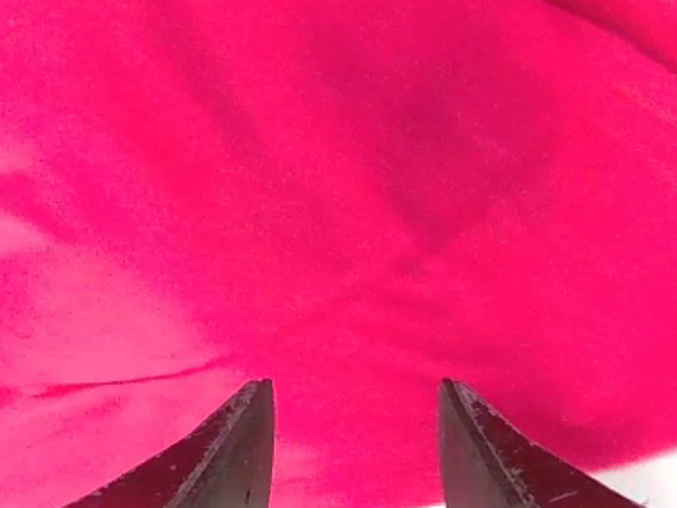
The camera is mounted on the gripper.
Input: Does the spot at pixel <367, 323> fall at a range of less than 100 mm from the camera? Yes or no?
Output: no
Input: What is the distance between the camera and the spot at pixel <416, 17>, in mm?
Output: 149 mm
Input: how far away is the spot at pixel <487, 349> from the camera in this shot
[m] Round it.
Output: 0.19 m
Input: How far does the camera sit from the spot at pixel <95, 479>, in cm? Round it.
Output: 30 cm
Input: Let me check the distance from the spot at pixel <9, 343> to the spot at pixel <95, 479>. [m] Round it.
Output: 0.07 m
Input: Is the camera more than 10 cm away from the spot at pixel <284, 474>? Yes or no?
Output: yes
